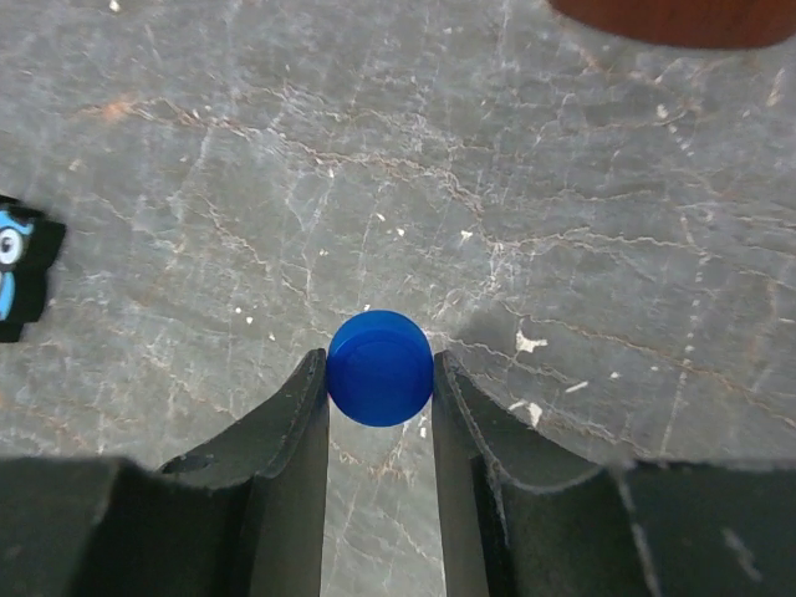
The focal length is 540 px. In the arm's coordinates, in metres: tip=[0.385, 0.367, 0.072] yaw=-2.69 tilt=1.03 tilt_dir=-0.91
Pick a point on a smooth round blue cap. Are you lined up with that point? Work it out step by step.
Smooth round blue cap: at (378, 363)
Spot straight below the gripper: (383, 360)
Error right in the image ≈ 0.005 m
Error up in the image ≈ -0.001 m
Image right, in the arm's axes = (cos(yaw), sin(yaw)) = (cos(-2.69), sin(-2.69)) = (-0.900, -0.436)
Image up, in the arm's axes = (-sin(yaw), cos(yaw)) = (0.436, -0.900)
Move = error right × image right + error up × image up = 0.005 × (-0.900, -0.436) + (-0.001) × (0.436, -0.900) = (-0.005, -0.001) m
Goal = tip + move = (0.385, 0.367) + (-0.005, -0.001) = (0.380, 0.366) m
Length of the move = √((-0.005)² + (-0.001)²) = 0.005 m
Lined up (within 0.02 m)? 0.005 < 0.02, so yes
